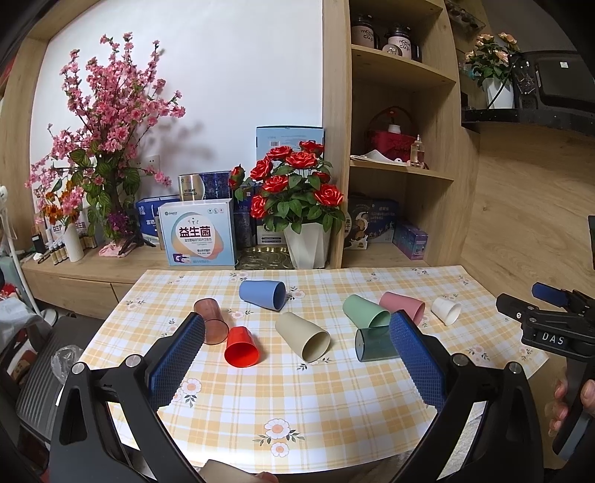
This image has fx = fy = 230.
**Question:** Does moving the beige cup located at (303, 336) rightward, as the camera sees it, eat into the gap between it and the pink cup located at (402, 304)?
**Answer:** Yes.

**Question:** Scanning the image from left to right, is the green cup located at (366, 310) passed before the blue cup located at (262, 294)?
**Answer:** No.

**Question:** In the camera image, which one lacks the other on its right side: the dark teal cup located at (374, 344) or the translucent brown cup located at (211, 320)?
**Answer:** The dark teal cup.

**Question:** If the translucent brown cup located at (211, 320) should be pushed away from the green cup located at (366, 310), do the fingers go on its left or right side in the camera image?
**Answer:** Right.

